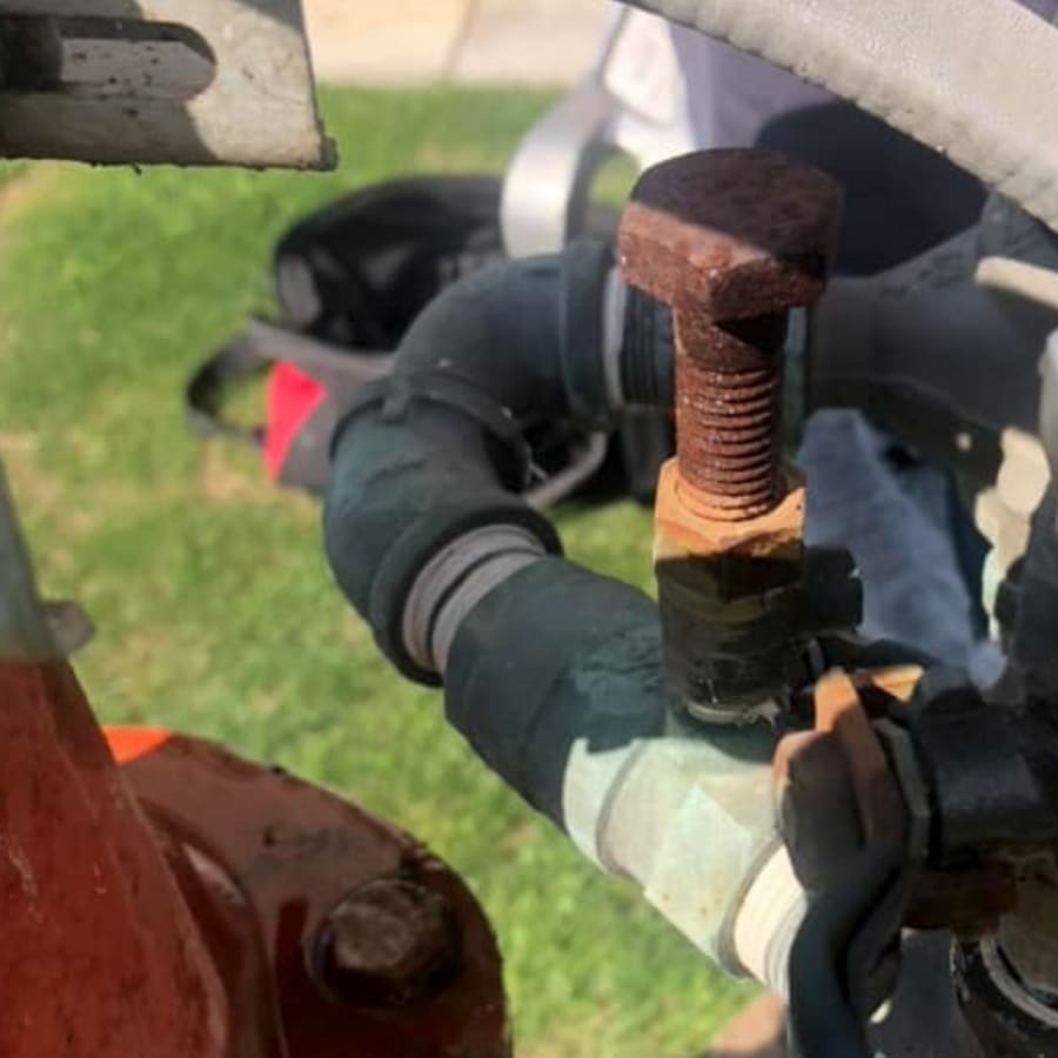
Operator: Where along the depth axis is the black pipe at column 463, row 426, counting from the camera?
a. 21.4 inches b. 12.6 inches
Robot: a. 21.4 inches
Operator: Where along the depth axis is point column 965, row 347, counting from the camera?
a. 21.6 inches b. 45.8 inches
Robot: a. 21.6 inches
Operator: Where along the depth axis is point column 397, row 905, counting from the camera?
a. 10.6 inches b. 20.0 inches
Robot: b. 20.0 inches
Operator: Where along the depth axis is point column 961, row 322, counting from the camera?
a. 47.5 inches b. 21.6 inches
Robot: b. 21.6 inches
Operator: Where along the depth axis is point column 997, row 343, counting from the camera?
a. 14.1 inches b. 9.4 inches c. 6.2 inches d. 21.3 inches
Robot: d. 21.3 inches
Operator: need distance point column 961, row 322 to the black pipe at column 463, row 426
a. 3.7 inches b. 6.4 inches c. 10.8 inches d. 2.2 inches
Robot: a. 3.7 inches
